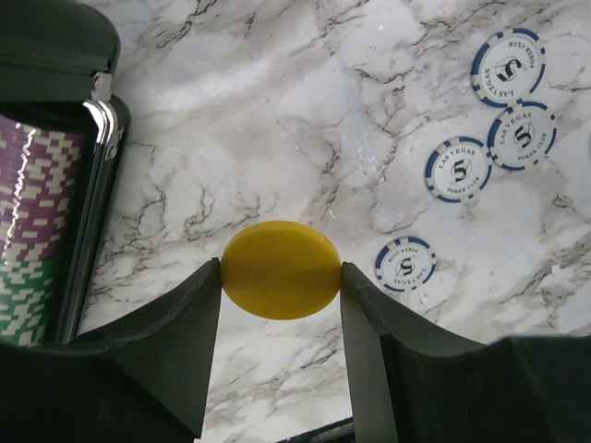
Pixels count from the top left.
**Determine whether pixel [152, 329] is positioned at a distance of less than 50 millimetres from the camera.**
No

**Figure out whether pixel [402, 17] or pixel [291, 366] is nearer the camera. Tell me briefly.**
Pixel [402, 17] is nearer.

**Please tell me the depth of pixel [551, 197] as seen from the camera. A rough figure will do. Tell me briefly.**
Roughly 228 millimetres.

